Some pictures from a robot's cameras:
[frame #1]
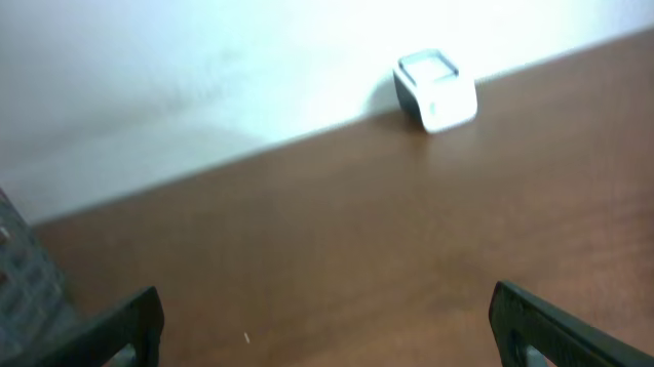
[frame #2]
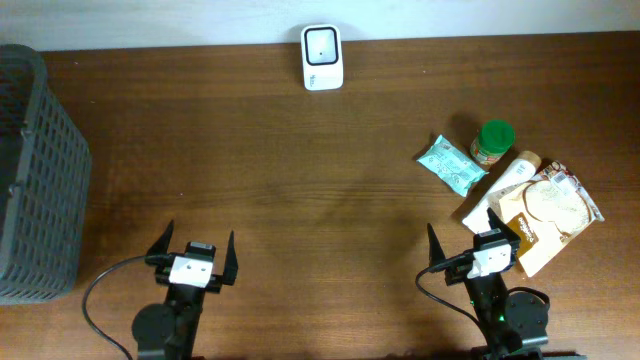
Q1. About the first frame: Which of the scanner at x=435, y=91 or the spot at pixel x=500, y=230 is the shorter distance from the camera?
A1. the spot at pixel x=500, y=230

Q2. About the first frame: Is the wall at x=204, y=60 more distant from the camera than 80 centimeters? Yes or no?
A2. no

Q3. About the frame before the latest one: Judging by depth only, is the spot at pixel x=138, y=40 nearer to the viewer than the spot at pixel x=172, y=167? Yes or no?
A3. yes

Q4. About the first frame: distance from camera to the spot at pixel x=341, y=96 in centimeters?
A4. 59.9 centimeters

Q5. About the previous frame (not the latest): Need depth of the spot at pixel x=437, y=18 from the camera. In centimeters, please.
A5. 55.9 centimeters

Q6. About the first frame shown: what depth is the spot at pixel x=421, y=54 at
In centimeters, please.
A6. 54.5 centimeters

